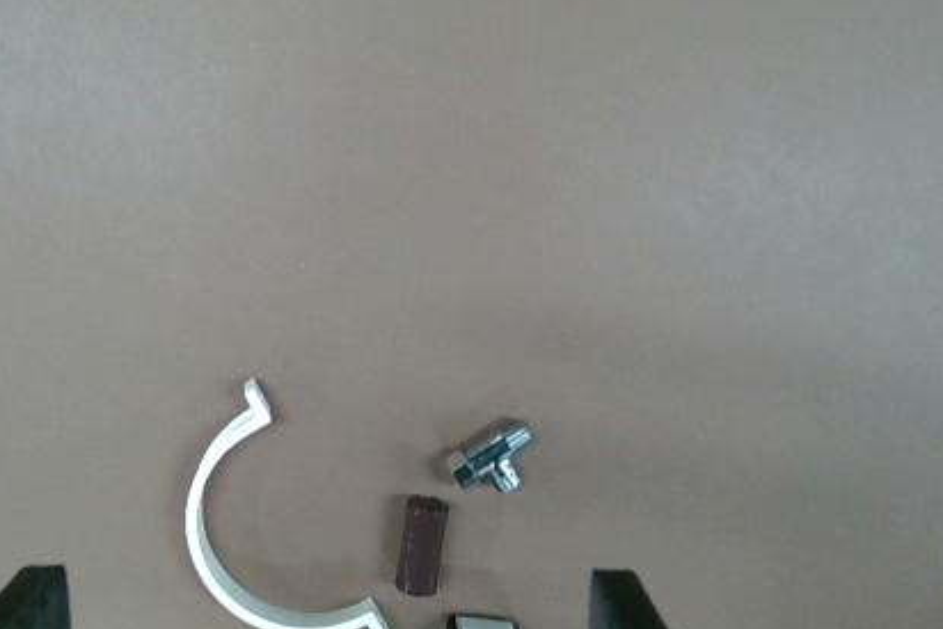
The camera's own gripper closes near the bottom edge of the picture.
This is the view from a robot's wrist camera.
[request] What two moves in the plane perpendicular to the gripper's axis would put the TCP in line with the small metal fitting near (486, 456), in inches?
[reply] right: 3.0 and down: 3.5
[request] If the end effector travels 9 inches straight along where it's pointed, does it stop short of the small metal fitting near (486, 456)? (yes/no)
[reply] yes
